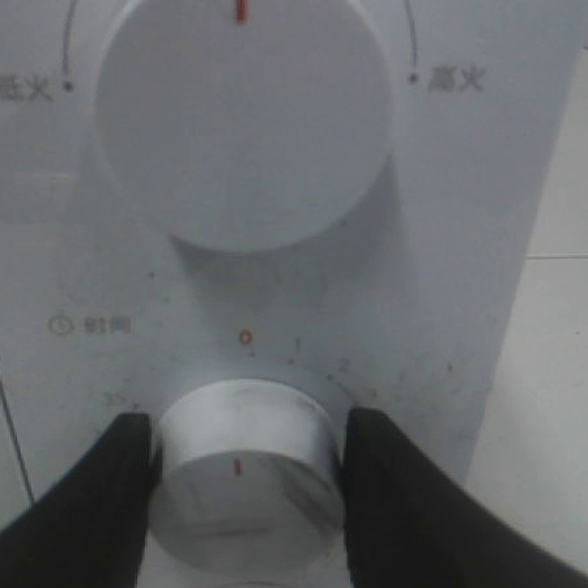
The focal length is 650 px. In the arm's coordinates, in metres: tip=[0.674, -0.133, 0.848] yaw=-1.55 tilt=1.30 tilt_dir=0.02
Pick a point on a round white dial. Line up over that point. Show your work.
Round white dial: at (241, 123)
Spot straight below the gripper: (245, 458)
Offset right in the image: about -0.002 m
Offset up in the image: about -0.003 m
Image right, in the arm's axes = (cos(yaw), sin(yaw)) = (cos(-1.55), sin(-1.55)) = (0.021, -1.000)
Image up, in the arm's axes = (-sin(yaw), cos(yaw)) = (1.000, 0.021)
Move = offset right * image right + offset up * image up = -0.002 * (0.021, -1.000) + (-0.003) * (1.000, 0.021) = (-0.003, 0.002) m
Goal = tip + move = (0.674, -0.133) + (-0.003, 0.002) = (0.671, -0.131) m
Length of the move = sqrt((-0.003)^2 + 0.002^2) = 0.004 m
Lined up already (within 0.02 m)? 0.004 < 0.02, so yes
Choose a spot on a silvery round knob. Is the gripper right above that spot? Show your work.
Silvery round knob: at (241, 478)
Spot straight below the gripper: (245, 458)
Offset right in the image: about -0.001 m
Offset up in the image: about -0.007 m
Image right, in the arm's axes = (cos(yaw), sin(yaw)) = (cos(-1.55), sin(-1.55)) = (0.021, -1.000)
Image up, in the arm's axes = (-sin(yaw), cos(yaw)) = (1.000, 0.021)
Move = offset right * image right + offset up * image up = -0.001 * (0.021, -1.000) + (-0.007) * (1.000, 0.021) = (-0.007, 0.001) m
Goal = tip + move = (0.674, -0.133) + (-0.007, 0.001) = (0.667, -0.132) m
Length of the move = sqrt((-0.007)^2 + 0.001^2) = 0.007 m
Lined up (within 0.02 m)? 0.007 < 0.02, so yes
